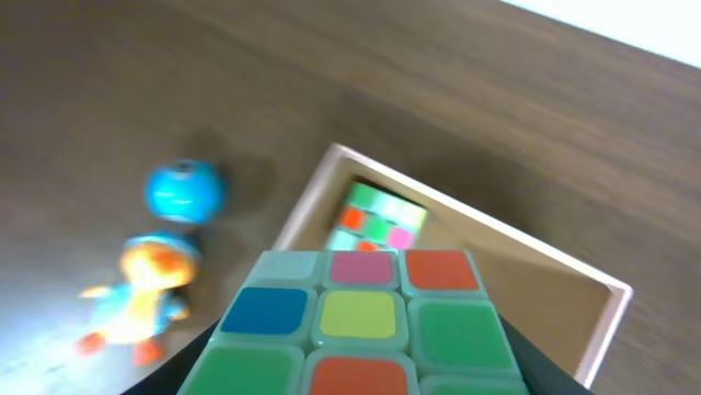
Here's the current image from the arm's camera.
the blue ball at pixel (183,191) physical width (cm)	6.8
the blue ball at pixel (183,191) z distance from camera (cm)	30.7
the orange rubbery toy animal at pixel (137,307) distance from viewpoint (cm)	30.0
